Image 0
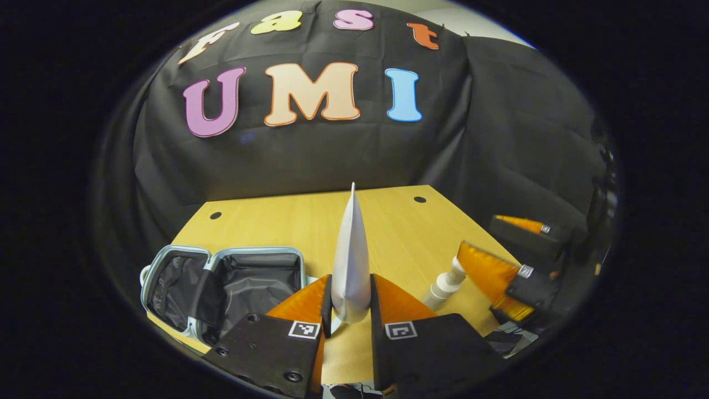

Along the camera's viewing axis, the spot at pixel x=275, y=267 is 357 mm out.
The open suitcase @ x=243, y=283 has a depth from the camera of 307 mm.
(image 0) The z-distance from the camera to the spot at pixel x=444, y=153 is 796 mm.
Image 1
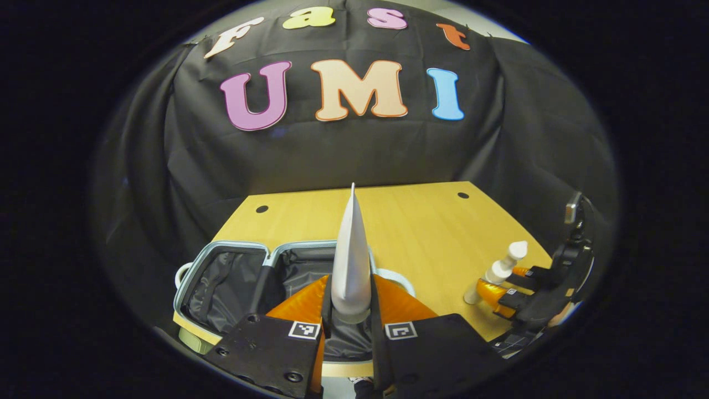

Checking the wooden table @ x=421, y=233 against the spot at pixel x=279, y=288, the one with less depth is the spot at pixel x=279, y=288.
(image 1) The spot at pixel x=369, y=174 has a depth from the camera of 775 mm.
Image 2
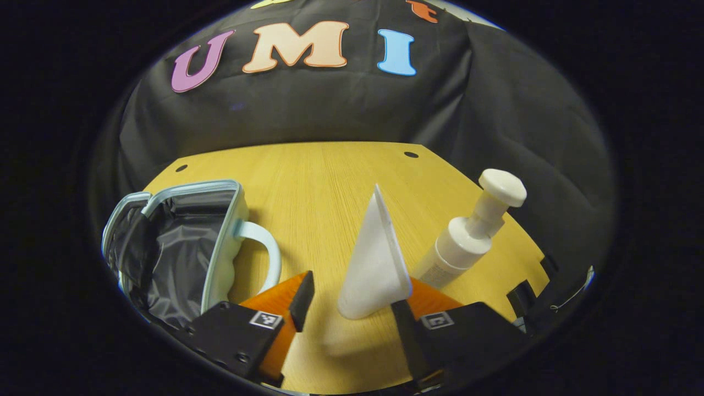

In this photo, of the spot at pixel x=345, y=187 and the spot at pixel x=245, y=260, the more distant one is the spot at pixel x=345, y=187.
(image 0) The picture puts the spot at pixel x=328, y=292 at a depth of 106 mm.
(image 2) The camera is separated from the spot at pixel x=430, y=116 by 657 mm.
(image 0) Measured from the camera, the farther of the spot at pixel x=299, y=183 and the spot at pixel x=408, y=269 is the spot at pixel x=299, y=183.
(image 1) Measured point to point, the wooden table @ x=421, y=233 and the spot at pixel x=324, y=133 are 542 mm apart.
